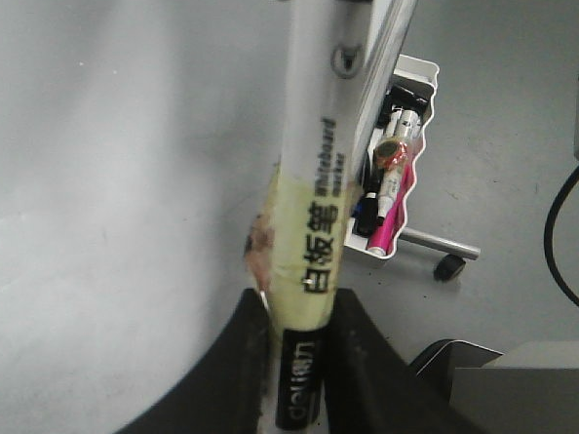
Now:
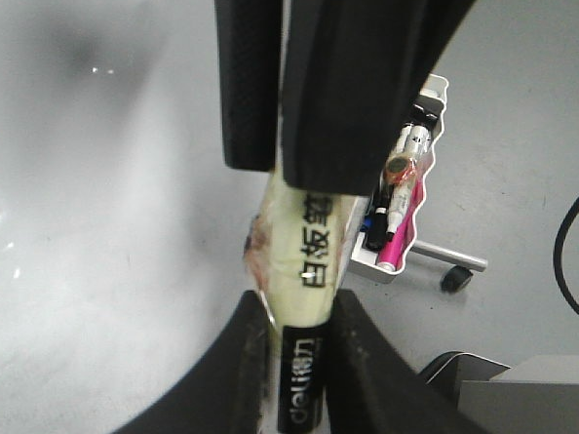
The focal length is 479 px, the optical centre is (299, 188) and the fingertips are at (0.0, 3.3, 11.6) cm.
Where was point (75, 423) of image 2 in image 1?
[50, 403]
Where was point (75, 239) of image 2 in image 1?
[48, 214]
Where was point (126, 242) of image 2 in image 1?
[101, 218]
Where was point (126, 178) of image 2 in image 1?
[101, 152]
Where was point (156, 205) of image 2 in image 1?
[133, 180]
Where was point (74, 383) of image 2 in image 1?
[49, 362]
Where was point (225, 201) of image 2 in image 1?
[210, 178]
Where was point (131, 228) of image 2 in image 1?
[107, 204]
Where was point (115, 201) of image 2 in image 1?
[90, 175]
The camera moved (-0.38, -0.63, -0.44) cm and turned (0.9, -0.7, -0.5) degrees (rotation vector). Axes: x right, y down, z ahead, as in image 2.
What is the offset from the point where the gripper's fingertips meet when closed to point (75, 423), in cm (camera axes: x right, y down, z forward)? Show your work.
Same point in image 1: (50, 403)
Lens distortion: small
Corrected for the turn = (50, 403) rotated by (-0.9, 0.7, 0.5) degrees = (54, 409)
Shift in x = 54 − 75 = -21 px
Pixels from centre = 54 − 299 = -245 px
Depth = (focal length × move right − pixels from centre × move ahead) / shift = (479 × (-0.38) − (-245) × (-0.44)) / (-21) = (-182.02 − 107.8) / (-21) = -289.82 / (-21) = 13.8 cm
Right of the camera = (x − centre x) × depth / focal length = (75 − 299) × 13.8 / 479 = -6.5 cm
Down from the camera = (y − centre y) × depth / focal length = (423 − 188) × 13.8 / 479 = 6.8 cm
Offset = (right, down, depth) − fingertips = (-6.5, 6.8, 13.8) − (0.0, 3.3, 11.6) = (-6.5, 3.5, 2.2) cm
Between the fingers? no
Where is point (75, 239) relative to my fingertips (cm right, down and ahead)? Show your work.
Same point in image 1: (48, 214)
Lens distortion: small
Corrected for the turn = (48, 214) rotated by (-0.9, 0.7, 0.5) degrees = (55, 219)
Shift in x = 55 − 75 = -20 px
Pixels from centre = 55 − 299 = -244 px
Depth = (focal length × move right − pixels from centre × move ahead) / shift = (479 × (-0.38) − (-244) × (-0.44)) / (-20) = (-182.02 − 107.36) / (-20) = -289.38 / (-20) = 14.5 cm
Right of the camera = (x − centre x) × depth / focal length = (75 − 299) × 14.5 / 479 = -6.8 cm
Down from the camera = (y − centre y) × depth / focal length = (239 − 188) × 14.5 / 479 = 1.5 cm
Offset = (right, down, depth) − fingertips = (-6.8, 1.5, 14.5) − (0.0, 3.3, 11.6) = (-6.8, -1.8, 2.9) cm
Between the fingers? no
